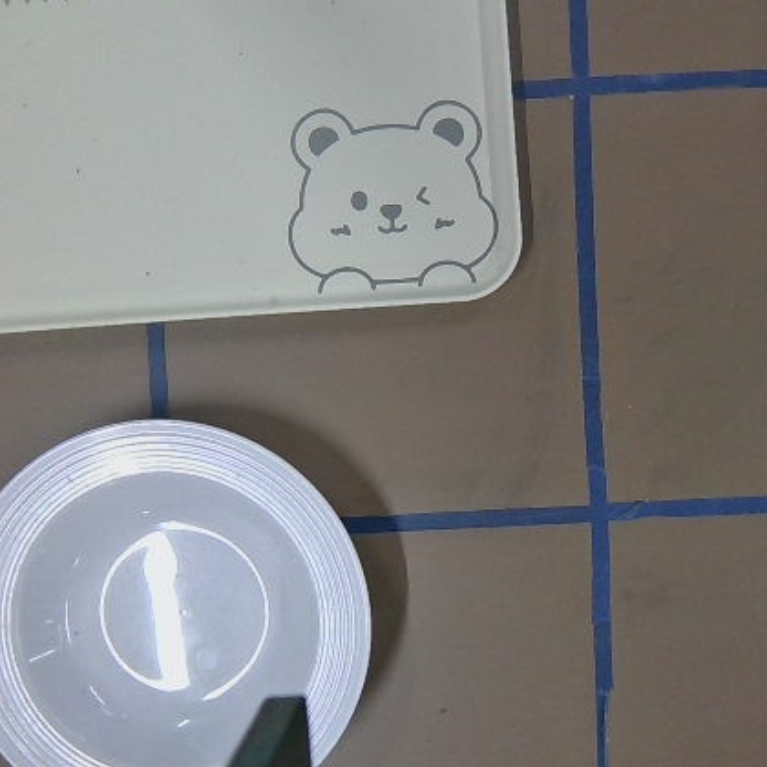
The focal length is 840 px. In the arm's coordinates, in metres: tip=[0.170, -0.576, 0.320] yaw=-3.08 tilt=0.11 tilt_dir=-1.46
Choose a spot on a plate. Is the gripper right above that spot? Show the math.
Plate: pixel (161, 577)
Spot straight below the gripper: (528, 517)
Gap right in the picture ≈ -0.207 m
Gap up in the picture ≈ -0.031 m
Picture right, in the arm's axes = (cos(yaw), sin(yaw)) = (cos(-3.08), sin(-3.08)) = (-0.998, -0.062)
Picture up, in the arm's axes = (-sin(yaw), cos(yaw)) = (0.062, -0.998)
Move = gap right * picture right + gap up * picture up = -0.207 * (-0.998, -0.062) + (-0.031) * (0.062, -0.998) = (0.205, 0.044) m
Target = tip + move = (0.170, -0.576) + (0.205, 0.044) = (0.375, -0.532) m
Distance to move = sqrt(0.205^2 + 0.044^2) = 0.210 m
Lined up (within 0.02 m)? 0.210 >= 0.02, so no
